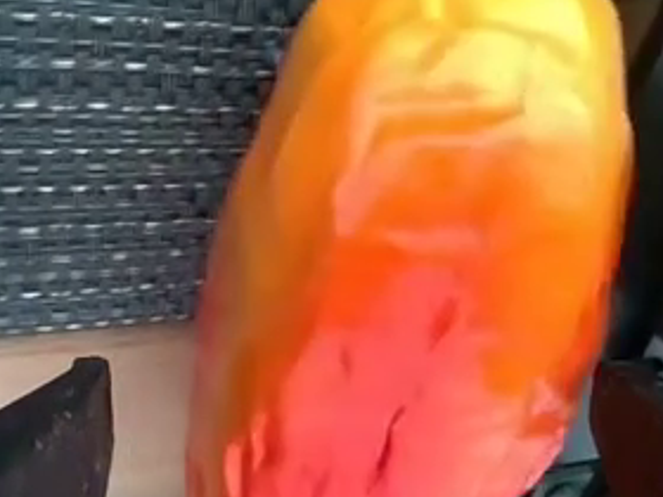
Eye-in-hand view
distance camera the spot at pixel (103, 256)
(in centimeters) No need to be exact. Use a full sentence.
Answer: The range from the camera to the spot at pixel (103, 256) is 14cm.
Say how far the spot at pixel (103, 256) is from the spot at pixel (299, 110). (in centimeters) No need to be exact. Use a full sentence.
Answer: Between the spot at pixel (103, 256) and the spot at pixel (299, 110), the distance is 6cm.
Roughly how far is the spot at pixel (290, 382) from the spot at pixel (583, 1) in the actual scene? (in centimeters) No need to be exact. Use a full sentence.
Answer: The straight-line distance between the spot at pixel (290, 382) and the spot at pixel (583, 1) is 6cm.
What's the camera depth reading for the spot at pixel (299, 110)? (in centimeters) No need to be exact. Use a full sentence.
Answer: The distance from the camera to the spot at pixel (299, 110) comes out to 10cm.
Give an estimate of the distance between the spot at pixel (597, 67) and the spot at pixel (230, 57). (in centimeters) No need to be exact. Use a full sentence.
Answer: The spot at pixel (230, 57) lies at a distance from the spot at pixel (597, 67) of about 6cm.
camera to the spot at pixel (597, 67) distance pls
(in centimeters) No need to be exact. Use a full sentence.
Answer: Along the camera's viewing axis, the spot at pixel (597, 67) is 10cm out.
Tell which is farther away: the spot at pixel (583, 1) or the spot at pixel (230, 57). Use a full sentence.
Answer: Of the spot at pixel (583, 1) and the spot at pixel (230, 57), the more remote from the camera is the spot at pixel (230, 57).
